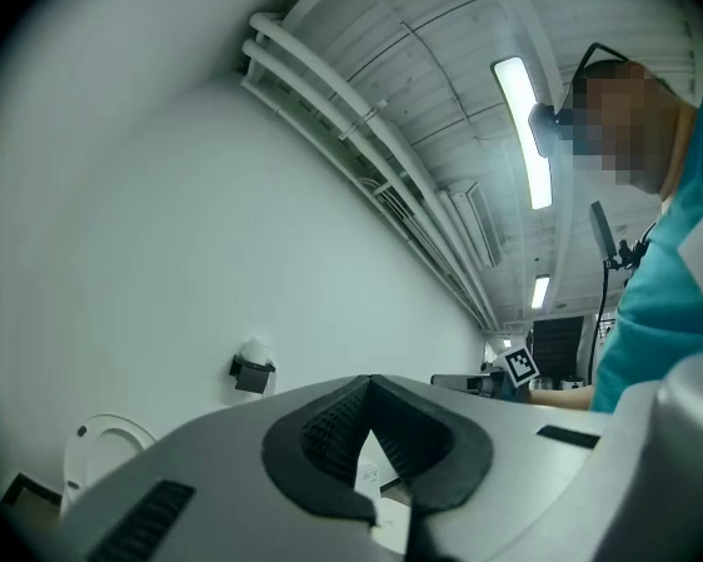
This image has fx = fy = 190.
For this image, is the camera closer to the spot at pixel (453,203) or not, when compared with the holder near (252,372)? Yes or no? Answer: no
